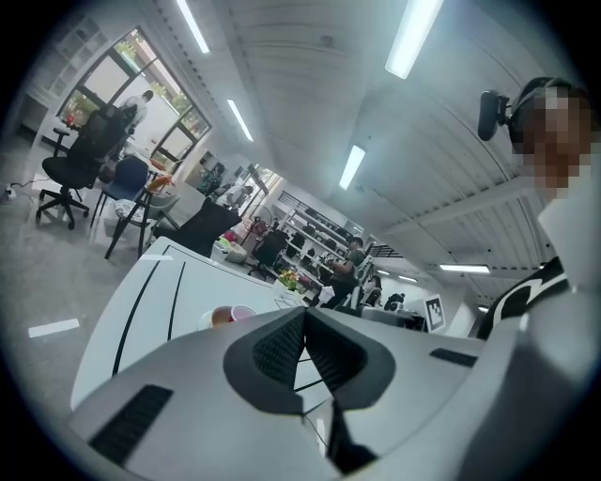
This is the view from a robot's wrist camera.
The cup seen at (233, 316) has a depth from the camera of 0.25 metres.
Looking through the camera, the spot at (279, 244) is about 3.24 metres away.
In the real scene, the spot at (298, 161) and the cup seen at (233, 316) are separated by 3.85 metres, point to point.
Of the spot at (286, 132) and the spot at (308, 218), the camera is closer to the spot at (286, 132).
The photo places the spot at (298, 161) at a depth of 3.40 metres.
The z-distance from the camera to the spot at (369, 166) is 2.22 metres.
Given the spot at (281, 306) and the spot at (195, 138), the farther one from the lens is the spot at (195, 138).
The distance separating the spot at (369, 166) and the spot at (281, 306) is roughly 2.61 metres.
